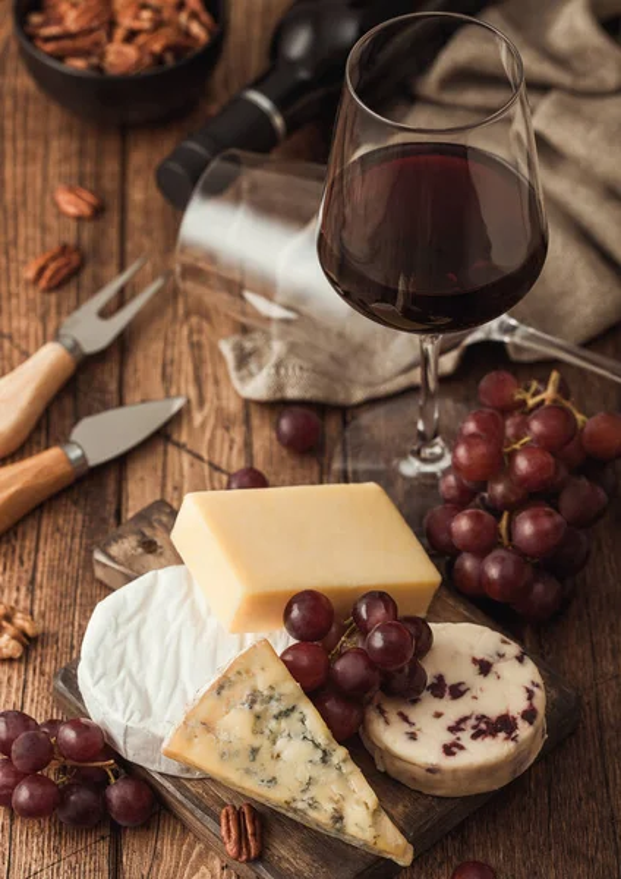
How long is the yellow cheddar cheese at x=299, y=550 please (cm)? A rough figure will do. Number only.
12
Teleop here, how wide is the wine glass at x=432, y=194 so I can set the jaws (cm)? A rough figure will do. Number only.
10
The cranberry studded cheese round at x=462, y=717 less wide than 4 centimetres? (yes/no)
no
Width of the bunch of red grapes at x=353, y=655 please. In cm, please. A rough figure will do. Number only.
6
